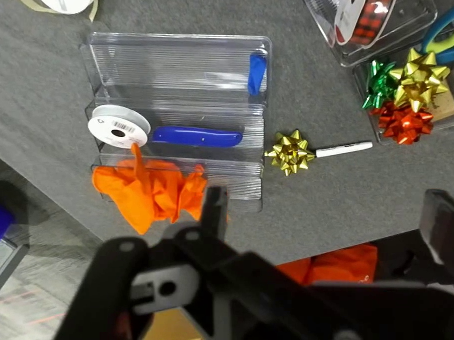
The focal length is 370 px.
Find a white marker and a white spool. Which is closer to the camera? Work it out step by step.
White marker: at (343, 150), depth ≈ 58.0 cm
White spool: at (112, 131), depth ≈ 51.8 cm
Compare the depths: 51.8 < 58.0
Closer: white spool
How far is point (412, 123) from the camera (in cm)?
45.1
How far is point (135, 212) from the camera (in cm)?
51.6
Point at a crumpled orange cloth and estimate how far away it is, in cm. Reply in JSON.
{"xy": [155, 195], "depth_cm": 50.4}
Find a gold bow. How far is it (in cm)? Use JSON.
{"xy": [290, 153], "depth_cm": 57.5}
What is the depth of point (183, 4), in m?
0.466
